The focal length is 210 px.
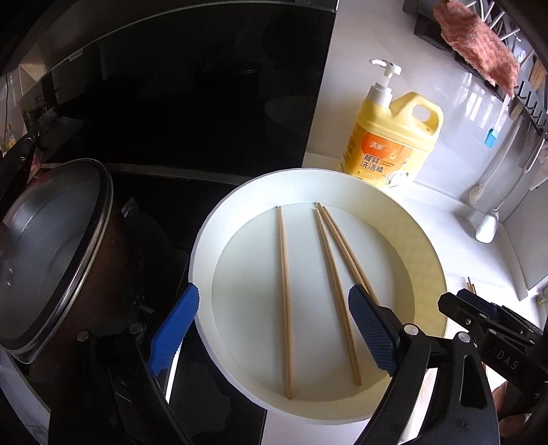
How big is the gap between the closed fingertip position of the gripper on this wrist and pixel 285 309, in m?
0.096

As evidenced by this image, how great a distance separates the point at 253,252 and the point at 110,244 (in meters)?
0.165

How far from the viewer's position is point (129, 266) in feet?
0.462

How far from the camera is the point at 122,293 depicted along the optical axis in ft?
0.408

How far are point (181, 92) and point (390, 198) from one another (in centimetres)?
34.0

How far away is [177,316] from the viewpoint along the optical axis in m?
0.082

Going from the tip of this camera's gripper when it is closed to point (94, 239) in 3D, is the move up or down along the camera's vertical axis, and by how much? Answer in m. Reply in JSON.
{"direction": "up", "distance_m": 0.028}

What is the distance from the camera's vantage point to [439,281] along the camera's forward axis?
0.647ft

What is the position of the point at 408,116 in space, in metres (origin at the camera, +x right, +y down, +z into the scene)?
(0.191, -0.159, 0.222)

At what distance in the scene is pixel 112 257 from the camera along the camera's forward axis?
11.4 cm

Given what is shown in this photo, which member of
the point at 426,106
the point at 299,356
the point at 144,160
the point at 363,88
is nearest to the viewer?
the point at 299,356

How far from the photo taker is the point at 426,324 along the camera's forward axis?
0.610 ft

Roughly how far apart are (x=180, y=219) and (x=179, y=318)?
237mm

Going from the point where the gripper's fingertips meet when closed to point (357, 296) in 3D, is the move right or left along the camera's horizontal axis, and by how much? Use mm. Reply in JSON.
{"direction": "right", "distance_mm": 44}

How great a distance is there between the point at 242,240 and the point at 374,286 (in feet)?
0.583

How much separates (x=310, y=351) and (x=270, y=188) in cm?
19.9

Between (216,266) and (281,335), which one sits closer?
(281,335)

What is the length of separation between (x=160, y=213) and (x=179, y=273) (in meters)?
0.121

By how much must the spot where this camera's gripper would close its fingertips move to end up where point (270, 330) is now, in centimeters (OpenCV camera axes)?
(-0.4, 7.0, 6.6)

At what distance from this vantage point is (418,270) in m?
0.238

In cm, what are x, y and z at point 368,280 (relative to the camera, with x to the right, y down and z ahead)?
(12.1, 6.7, 24.3)

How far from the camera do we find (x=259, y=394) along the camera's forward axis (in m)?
0.126

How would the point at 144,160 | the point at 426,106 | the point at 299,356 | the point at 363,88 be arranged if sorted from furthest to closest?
the point at 144,160, the point at 363,88, the point at 426,106, the point at 299,356

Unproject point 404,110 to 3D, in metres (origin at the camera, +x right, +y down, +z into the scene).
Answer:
(0.183, -0.167, 0.218)

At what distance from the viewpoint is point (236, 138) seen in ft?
0.973

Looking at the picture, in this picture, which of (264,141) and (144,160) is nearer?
(264,141)

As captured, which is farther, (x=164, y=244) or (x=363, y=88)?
(x=363, y=88)
